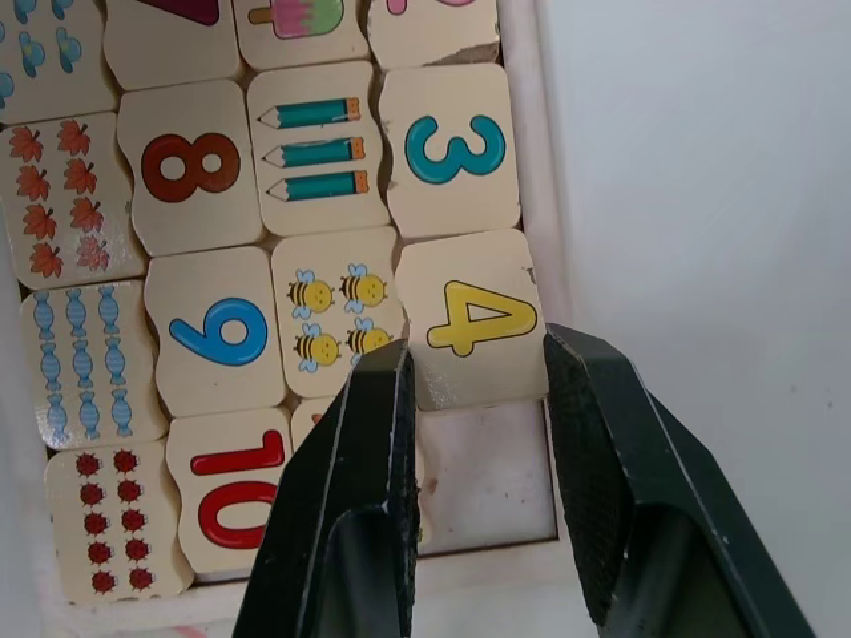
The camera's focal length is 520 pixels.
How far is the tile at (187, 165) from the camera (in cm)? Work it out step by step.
Actual size ≈ 3.5 cm
Edge pixels: (176, 86), (200, 249)
Size in pixels = √((200 − 176)² + (249 − 86)²) = 165 px
Depth = focal length × actual size / size in pixels = 520 × 3.5 / 165 = 11.0 cm
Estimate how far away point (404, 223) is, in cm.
11.0
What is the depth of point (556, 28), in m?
0.112
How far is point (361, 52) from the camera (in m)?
0.109
